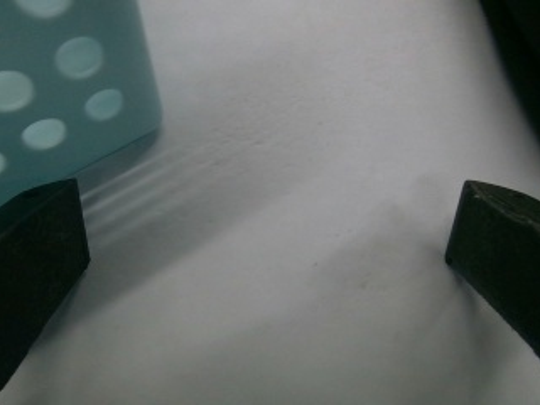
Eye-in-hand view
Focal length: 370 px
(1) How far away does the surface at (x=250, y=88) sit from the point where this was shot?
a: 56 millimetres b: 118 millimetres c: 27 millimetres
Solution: b
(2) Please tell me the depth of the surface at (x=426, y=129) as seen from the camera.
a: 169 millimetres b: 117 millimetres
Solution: b
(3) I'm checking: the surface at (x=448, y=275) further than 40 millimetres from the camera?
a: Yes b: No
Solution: a
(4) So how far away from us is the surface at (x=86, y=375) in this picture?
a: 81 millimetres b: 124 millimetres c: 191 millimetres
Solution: a
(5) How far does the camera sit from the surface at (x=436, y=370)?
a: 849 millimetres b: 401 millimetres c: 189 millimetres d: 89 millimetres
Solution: d
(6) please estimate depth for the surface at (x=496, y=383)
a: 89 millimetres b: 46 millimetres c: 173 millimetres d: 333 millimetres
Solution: a
